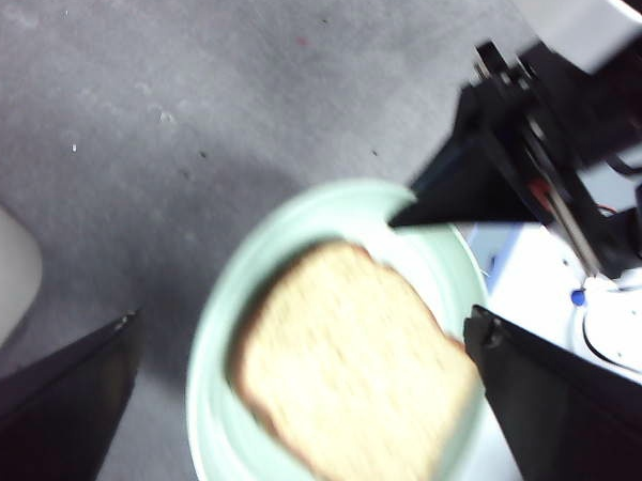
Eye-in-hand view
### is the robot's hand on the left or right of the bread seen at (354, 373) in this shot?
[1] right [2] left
2

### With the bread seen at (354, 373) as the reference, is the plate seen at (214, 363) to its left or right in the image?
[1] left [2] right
1

